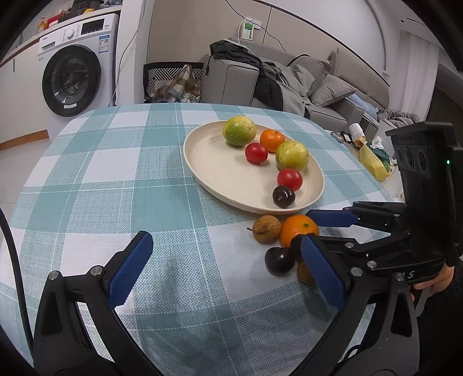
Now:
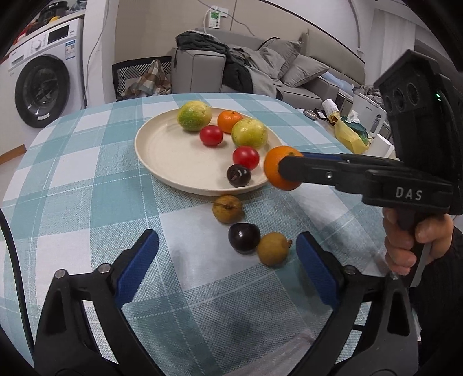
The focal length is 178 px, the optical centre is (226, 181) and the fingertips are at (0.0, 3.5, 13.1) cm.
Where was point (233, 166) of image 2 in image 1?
[279, 186]
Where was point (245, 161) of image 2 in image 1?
[290, 183]
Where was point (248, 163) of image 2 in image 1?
[292, 185]
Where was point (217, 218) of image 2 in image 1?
[256, 238]
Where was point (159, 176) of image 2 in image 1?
[208, 187]
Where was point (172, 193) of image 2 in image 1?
[220, 206]
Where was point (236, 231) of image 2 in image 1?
[274, 254]
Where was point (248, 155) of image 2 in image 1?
[292, 178]
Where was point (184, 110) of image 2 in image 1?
[231, 124]
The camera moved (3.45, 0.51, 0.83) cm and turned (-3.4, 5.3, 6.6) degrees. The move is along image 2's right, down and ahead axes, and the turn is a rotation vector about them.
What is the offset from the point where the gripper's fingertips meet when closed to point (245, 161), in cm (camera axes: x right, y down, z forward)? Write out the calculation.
Match in image 1: (290, 183)
Lens distortion: too large to triangulate
Depth by eye: about 19.8 cm
Right of the camera = (x - centre x) * depth / focal length = (245 - 226) * 19.8 / 178 = 2.1 cm
Down from the camera = (y - centre y) * depth / focal length = (161 - 181) * 19.8 / 178 = -2.2 cm
Offset = (right, down, depth) - fingertips = (2.1, -2.2, 19.8) - (0.0, 3.5, 13.1) = (2.1, -5.7, 6.7) cm
Between the fingers? no
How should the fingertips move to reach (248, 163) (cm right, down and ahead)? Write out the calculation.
Match in image 1: (292, 185)
Lens distortion: too large to triangulate
Depth by eye: about 19.9 cm
Right of the camera = (x - centre x) * depth / focal length = (248 - 226) * 19.9 / 178 = 2.5 cm
Down from the camera = (y - centre y) * depth / focal length = (163 - 181) * 19.9 / 178 = -2.0 cm
Offset = (right, down, depth) - fingertips = (2.5, -2.0, 19.9) - (0.0, 3.5, 13.1) = (2.5, -5.5, 6.8) cm
Between the fingers? no
